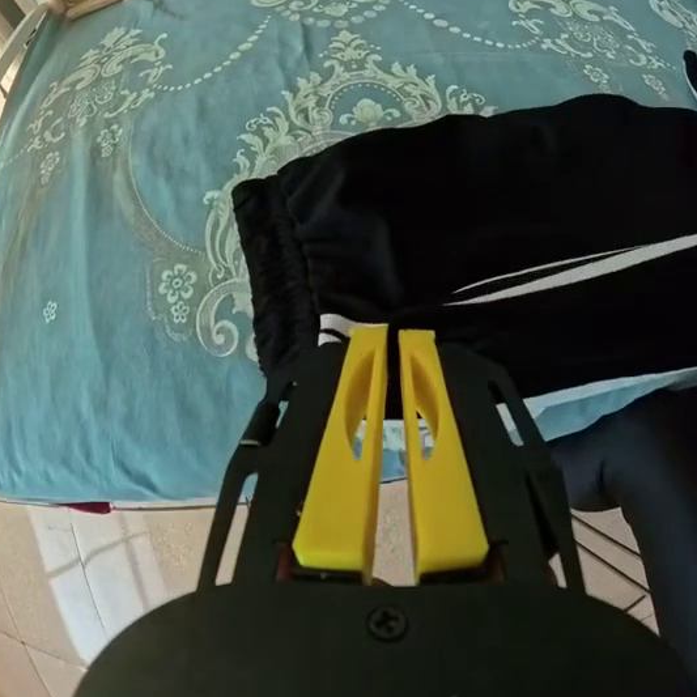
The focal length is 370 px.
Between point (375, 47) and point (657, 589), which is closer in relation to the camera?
point (657, 589)

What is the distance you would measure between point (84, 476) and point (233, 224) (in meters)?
0.425

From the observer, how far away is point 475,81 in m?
0.491

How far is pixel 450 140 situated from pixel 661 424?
504 mm

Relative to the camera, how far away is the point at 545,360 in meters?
0.378

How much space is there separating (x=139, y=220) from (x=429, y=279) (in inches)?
17.28

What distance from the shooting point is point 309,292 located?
0.412 m

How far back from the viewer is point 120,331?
1.527 feet

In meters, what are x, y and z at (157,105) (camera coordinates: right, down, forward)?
(-0.361, -0.438, 0.541)

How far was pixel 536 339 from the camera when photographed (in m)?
0.379

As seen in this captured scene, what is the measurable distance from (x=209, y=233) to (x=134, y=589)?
1564 millimetres

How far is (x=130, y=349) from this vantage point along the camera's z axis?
45.9 centimetres

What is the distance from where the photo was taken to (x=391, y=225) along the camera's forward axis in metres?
0.417

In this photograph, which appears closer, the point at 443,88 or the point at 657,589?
the point at 657,589

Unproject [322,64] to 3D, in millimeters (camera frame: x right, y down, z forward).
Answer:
(-57, -484, 522)

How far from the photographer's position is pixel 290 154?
49.2cm

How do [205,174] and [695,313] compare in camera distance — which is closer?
[695,313]

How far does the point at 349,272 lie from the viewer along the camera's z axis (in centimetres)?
41.1

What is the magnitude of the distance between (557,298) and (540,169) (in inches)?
7.76

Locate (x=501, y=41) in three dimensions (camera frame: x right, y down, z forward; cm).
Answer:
(27.0, -57.9, 50.4)

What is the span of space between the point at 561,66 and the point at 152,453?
0.926m
